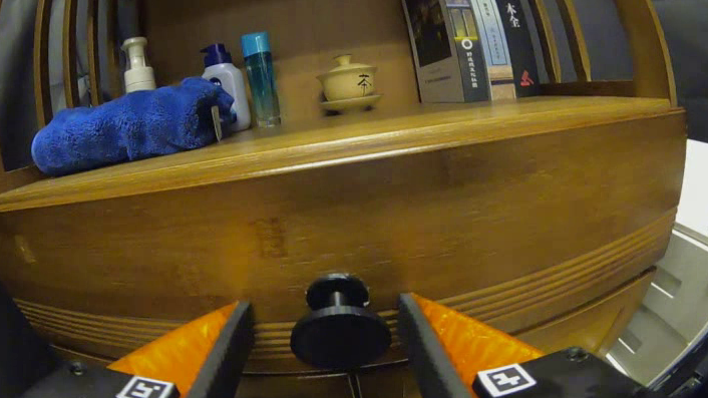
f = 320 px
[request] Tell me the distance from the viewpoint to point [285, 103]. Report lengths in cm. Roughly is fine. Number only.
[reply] 49
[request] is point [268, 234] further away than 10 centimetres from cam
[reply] Yes.
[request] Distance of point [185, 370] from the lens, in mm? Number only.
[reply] 80
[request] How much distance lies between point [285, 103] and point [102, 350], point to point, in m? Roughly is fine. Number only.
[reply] 0.46
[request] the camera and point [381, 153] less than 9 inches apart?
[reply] Yes.
